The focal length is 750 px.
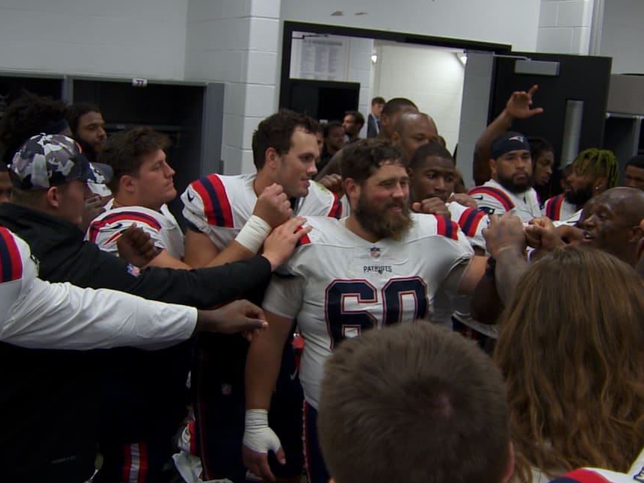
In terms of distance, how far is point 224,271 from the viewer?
7.61 feet

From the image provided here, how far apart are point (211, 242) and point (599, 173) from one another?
297 cm

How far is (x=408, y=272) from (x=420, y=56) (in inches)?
400

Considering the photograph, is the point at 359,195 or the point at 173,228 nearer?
the point at 359,195

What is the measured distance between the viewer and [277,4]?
5.60m

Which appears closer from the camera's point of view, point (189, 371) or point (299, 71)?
point (189, 371)

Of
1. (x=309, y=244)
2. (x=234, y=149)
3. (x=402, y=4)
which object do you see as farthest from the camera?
(x=402, y=4)

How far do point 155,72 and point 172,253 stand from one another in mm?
3580

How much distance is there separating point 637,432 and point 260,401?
5.09ft

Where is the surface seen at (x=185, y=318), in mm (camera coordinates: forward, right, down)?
(2113, -382, 217)

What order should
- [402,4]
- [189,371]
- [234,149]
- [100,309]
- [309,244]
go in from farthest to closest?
[402,4], [234,149], [189,371], [309,244], [100,309]

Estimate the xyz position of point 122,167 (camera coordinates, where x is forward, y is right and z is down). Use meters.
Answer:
(3.16, -0.83, -0.31)

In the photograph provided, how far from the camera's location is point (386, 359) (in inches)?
36.1

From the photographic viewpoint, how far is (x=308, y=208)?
3.32 metres

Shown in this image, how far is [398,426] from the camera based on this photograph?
0.86 m

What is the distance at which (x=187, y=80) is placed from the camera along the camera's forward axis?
6.29 m

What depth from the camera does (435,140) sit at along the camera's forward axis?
4584 millimetres

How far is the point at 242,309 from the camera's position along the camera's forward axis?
225cm

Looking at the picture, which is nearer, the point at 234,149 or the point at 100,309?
the point at 100,309

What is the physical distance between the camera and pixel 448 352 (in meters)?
0.93

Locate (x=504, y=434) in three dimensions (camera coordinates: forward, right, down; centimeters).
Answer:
(91, 22, 24)

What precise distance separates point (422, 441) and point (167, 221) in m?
2.46

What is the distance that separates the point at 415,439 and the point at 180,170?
5.64m
